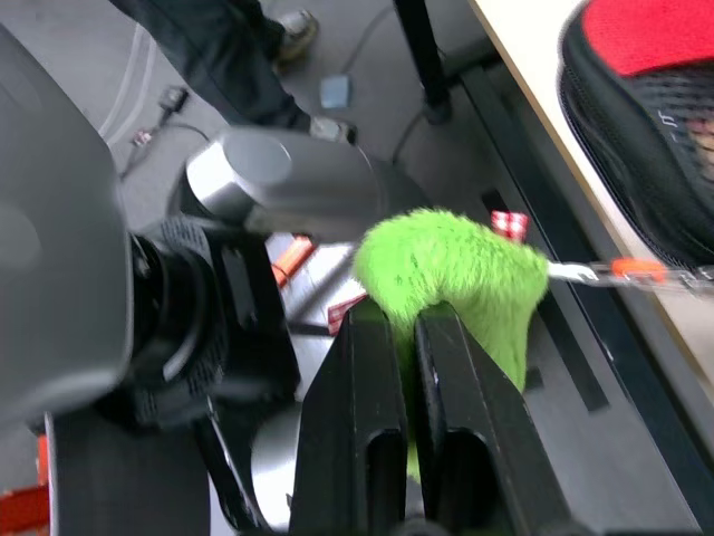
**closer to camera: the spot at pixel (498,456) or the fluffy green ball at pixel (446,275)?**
The spot at pixel (498,456)

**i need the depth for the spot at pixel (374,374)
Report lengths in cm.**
6.8 cm

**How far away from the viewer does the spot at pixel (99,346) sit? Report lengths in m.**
0.118 m

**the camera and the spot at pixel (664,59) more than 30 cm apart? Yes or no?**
No

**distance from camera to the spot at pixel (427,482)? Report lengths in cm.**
6.8 cm

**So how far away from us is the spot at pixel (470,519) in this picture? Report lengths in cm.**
6.3 cm

